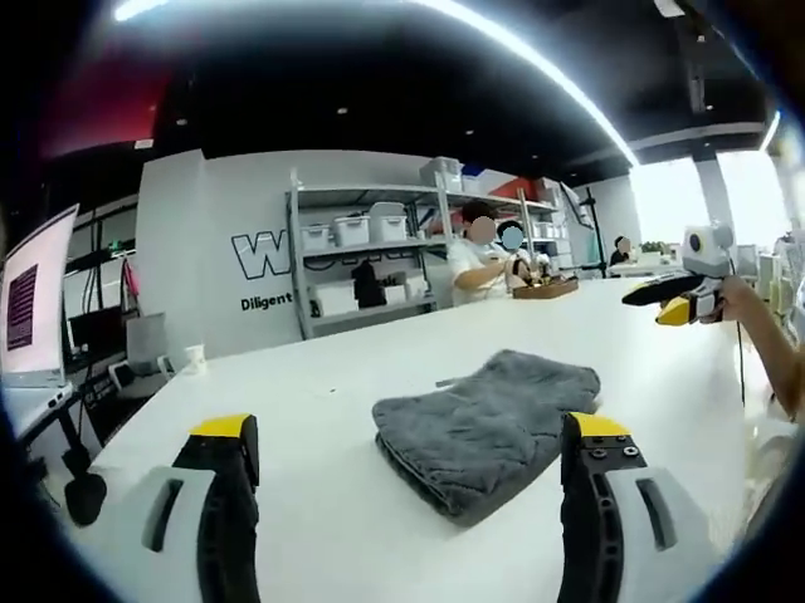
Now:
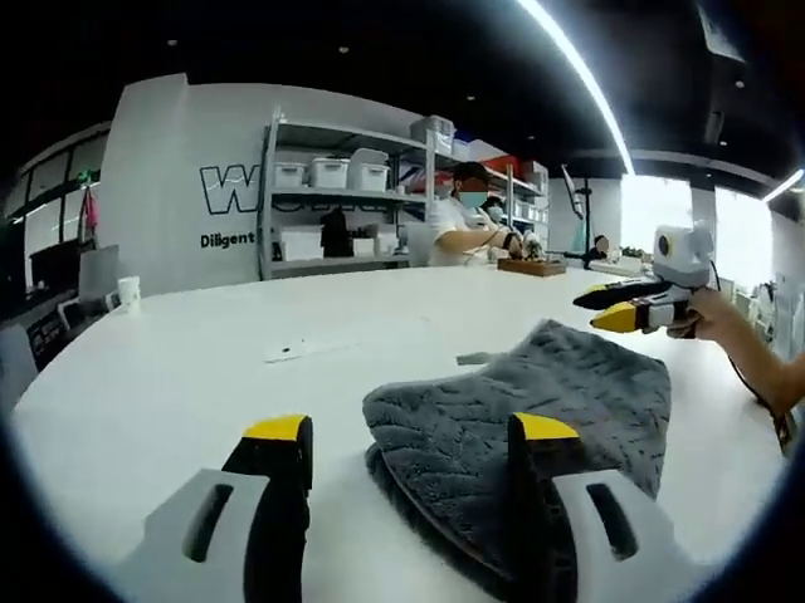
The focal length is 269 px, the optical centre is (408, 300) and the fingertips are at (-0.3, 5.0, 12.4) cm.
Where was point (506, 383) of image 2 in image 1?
[459, 395]
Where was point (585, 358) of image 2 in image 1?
[522, 374]
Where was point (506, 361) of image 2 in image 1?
[464, 381]
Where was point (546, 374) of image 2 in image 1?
[488, 387]
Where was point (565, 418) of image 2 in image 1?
[479, 412]
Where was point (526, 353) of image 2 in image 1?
[481, 375]
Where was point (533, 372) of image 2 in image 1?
[480, 387]
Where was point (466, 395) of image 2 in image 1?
[430, 402]
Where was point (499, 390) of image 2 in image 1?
[454, 398]
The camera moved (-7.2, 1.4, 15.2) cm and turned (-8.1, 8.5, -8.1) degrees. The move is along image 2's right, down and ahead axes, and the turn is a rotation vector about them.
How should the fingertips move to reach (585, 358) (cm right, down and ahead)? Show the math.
In image 1: (522, 374)
Lens distortion: too large to triangulate
Depth by eye ≈ 20.4 cm
Right of the camera ≈ 16.3 cm
Down from the camera ≈ 5.4 cm
Offset = (right, down, depth) - fingertips = (16.3, 5.4, 20.4) - (-0.3, 5.0, 12.4) = (16.6, 0.4, 8.0) cm
Between the fingers? no
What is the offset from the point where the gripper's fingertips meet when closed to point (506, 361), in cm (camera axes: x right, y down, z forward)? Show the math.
In image 1: (464, 381)
Lens distortion: small
Corrected for the turn = (464, 381) rotated by (8.1, -8.5, 8.1) degrees = (414, 344)
Parallax in x = 414 - 506 = -92 px
Pixels from centre = 414 - 408 = 6 px
Depth = (focal length * move right - pixels from centre * move ahead) / parallax = (269 * (-7.2) - 6 * 15.2) / (-92) = (-1936.8 - 91.2) / (-92) = -2028 / (-92) = 22.0 cm
Right of the camera ≈ 8.6 cm
Down from the camera ≈ 5.3 cm
Offset = (right, down, depth) - fingertips = (8.6, 5.3, 22.0) - (-0.3, 5.0, 12.4) = (8.9, 0.3, 9.6) cm
Between the fingers? no
